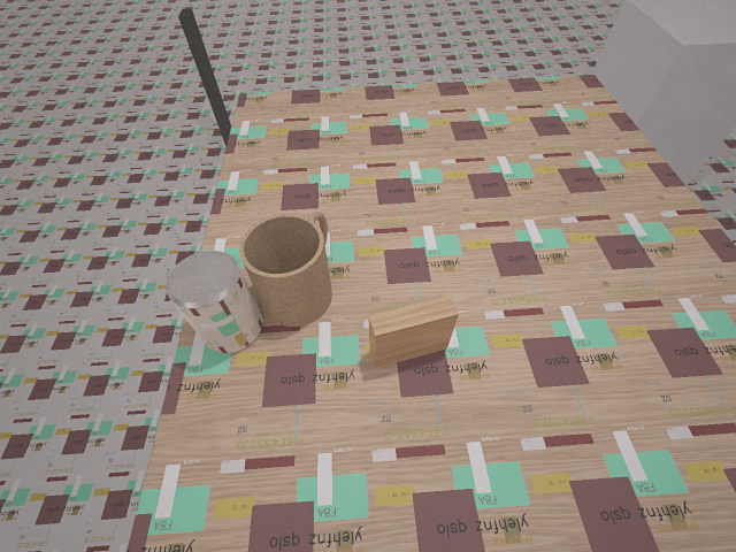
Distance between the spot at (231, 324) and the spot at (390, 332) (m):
0.173
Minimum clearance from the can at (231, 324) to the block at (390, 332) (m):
0.137
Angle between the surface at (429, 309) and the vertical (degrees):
90
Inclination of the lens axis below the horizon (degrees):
54
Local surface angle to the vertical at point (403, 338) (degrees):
0
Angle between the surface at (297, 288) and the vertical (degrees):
1
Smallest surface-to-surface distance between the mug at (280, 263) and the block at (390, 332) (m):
0.077
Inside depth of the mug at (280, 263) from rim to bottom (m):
0.104
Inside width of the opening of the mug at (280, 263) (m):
0.083
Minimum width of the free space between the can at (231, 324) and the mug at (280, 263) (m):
0.005
